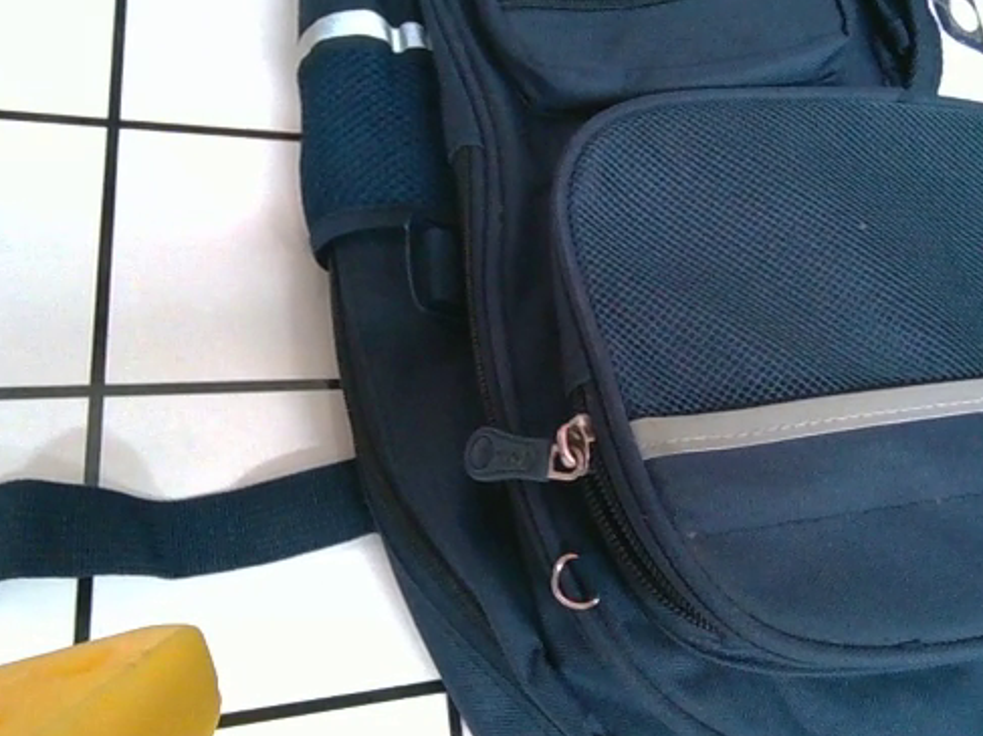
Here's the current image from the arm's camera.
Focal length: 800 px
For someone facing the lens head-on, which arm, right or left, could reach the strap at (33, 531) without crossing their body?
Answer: Right.
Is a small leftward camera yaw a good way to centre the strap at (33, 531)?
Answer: Yes.
